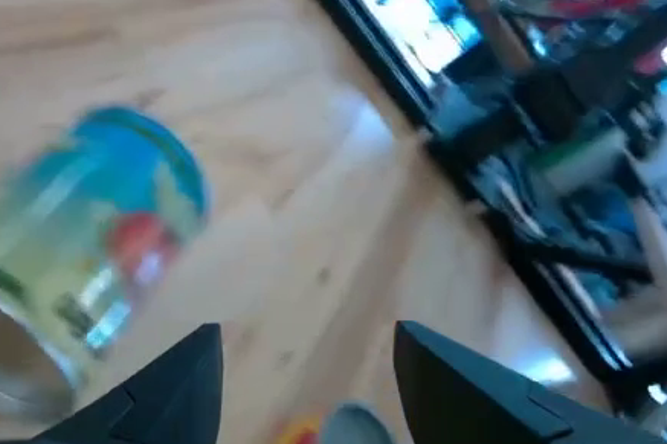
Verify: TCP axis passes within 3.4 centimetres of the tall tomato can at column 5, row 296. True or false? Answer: false
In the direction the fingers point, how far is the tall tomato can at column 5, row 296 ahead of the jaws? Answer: Roughly 1.5 centimetres ahead of the tips.
